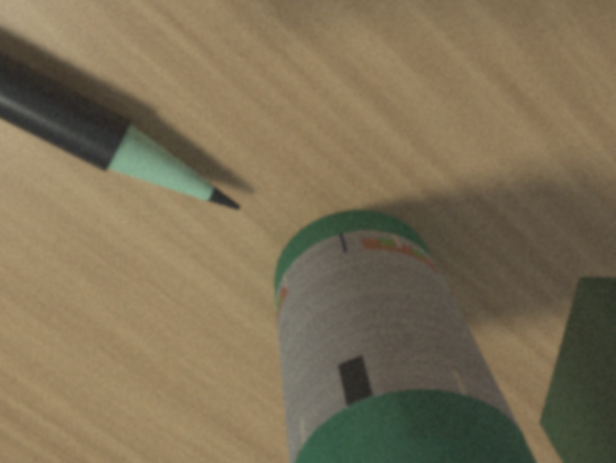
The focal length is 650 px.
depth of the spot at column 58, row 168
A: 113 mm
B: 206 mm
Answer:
B: 206 mm
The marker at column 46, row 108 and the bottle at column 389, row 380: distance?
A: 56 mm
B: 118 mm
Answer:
B: 118 mm
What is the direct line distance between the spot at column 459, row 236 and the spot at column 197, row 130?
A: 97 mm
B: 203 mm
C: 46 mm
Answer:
A: 97 mm
